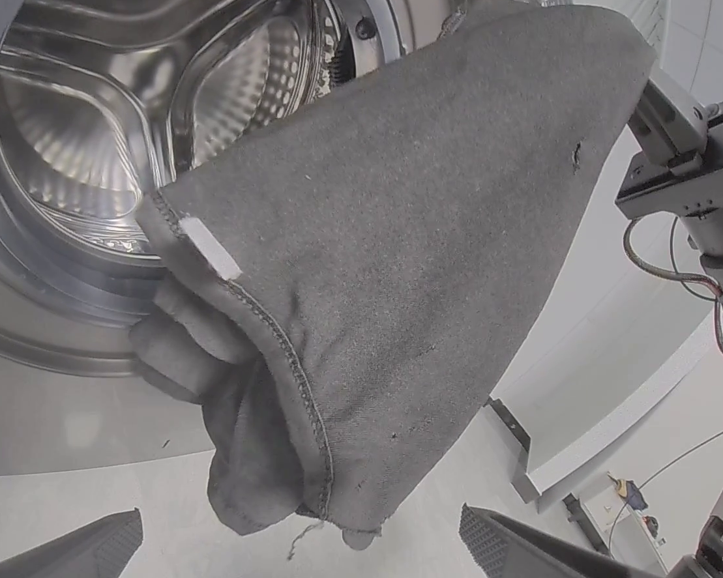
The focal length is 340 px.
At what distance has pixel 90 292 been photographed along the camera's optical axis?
0.216 m

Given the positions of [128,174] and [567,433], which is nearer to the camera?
[128,174]

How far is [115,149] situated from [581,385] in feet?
9.230

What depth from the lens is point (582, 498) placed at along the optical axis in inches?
77.77

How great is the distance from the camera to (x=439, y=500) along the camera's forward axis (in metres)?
0.916

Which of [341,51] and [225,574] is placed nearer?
[341,51]

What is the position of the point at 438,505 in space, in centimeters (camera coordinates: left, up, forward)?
(-25.3, -62.8, 88.3)

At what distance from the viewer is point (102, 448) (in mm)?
312

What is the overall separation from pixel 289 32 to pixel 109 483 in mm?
709

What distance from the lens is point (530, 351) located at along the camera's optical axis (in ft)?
7.810

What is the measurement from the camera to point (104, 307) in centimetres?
22.2

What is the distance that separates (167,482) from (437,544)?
70.0cm

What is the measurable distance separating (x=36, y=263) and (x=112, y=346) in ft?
0.364

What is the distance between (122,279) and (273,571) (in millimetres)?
483

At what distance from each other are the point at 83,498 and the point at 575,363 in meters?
2.792

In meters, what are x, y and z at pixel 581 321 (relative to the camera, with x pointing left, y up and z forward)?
(-1.577, -0.183, 2.266)

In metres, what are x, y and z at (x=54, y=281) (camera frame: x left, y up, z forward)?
(0.217, 0.014, 0.183)

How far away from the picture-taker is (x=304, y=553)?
469 millimetres

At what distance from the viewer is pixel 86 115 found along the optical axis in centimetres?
32.6

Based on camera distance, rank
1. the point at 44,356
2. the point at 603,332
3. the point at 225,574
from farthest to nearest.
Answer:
1. the point at 603,332
2. the point at 225,574
3. the point at 44,356

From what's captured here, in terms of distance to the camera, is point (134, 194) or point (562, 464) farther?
point (562, 464)

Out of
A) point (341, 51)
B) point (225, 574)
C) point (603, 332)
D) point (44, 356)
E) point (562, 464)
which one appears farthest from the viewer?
point (603, 332)

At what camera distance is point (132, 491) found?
0.350 meters
